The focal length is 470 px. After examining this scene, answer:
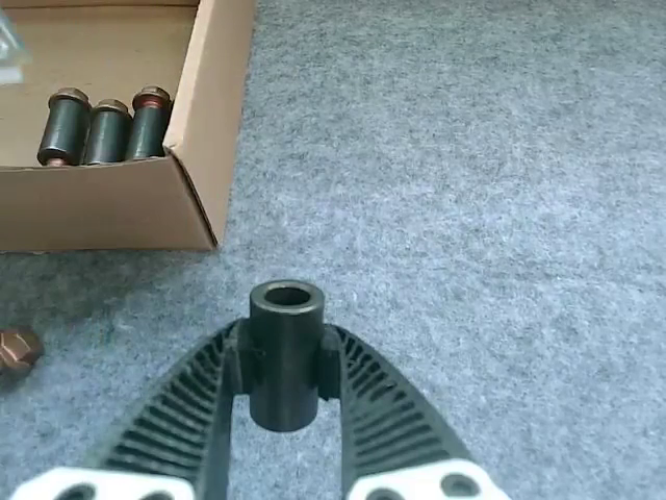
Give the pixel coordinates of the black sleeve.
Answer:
(283, 365)

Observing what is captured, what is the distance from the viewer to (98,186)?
16.8 cm

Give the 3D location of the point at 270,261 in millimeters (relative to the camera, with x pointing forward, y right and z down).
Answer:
(206, -31, 5)

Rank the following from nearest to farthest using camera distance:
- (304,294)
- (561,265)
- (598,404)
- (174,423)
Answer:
(174,423) < (304,294) < (598,404) < (561,265)

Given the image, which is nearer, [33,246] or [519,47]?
[33,246]

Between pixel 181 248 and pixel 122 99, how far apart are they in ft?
0.35

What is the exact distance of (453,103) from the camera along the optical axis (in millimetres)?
251

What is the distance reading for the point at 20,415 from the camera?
0.18m

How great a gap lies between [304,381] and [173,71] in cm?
21.7

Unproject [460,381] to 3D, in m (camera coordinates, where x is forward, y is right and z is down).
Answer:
(0.176, 0.045, 0.049)

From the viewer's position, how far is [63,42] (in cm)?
28.2

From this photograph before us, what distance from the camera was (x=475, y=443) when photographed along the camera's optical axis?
0.542 ft

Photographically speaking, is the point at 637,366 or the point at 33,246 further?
the point at 33,246

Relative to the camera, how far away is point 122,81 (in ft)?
0.87

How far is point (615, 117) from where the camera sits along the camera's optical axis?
0.24m

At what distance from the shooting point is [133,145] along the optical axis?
8.03 inches

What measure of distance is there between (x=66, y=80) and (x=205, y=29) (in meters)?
0.13

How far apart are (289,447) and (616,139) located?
213 millimetres
